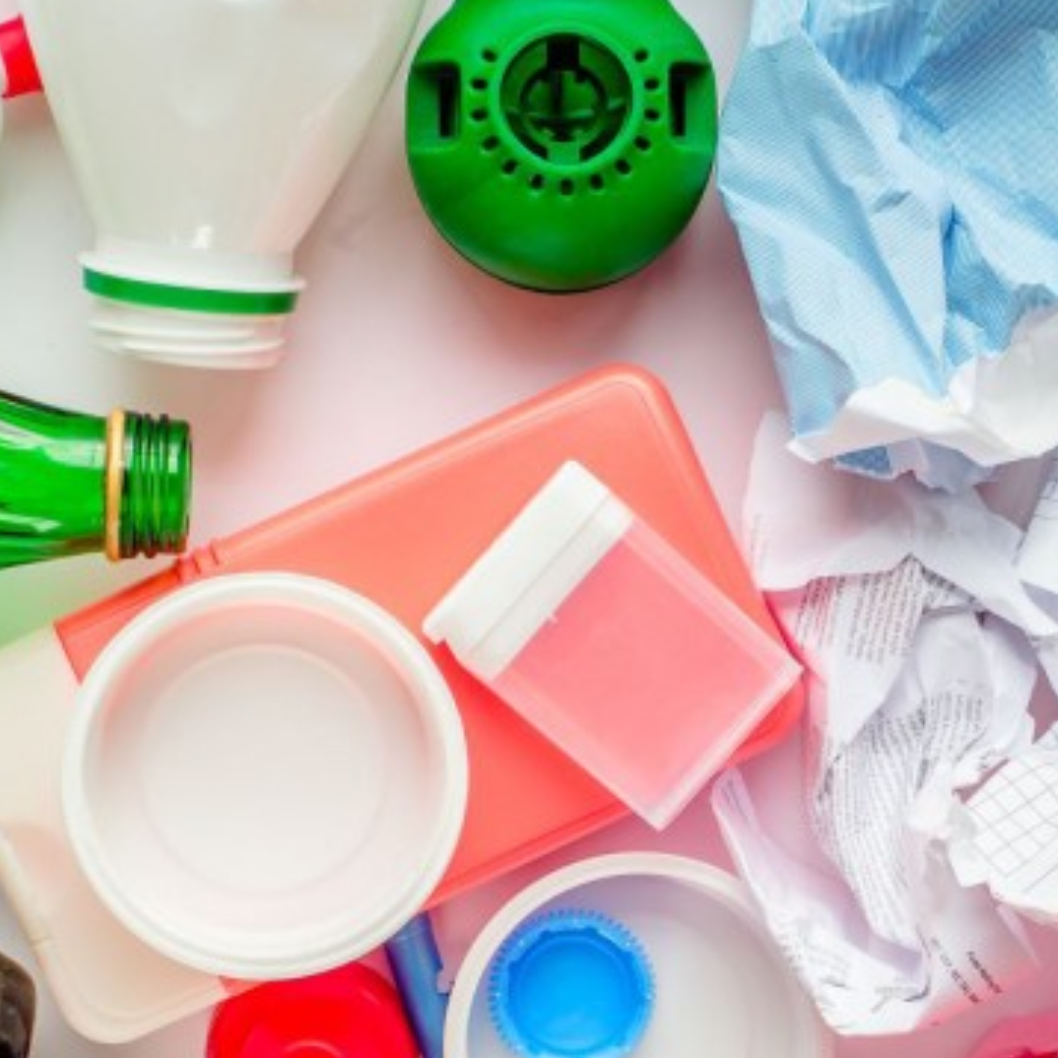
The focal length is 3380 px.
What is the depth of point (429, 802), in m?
0.665
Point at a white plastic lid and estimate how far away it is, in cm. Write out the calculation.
Location: (264, 778)
Edge pixels: (96, 893), (429, 657)
Size in pixels = sqrt((429 - 96)**2 + (893 - 657)**2) = 408 px
True size ~ 8.1 cm
Distance = focal length * true size / size in pixels = 3380 * 8.1 / 408 = 67.1 cm
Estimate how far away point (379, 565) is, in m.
0.668
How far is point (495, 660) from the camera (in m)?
0.660
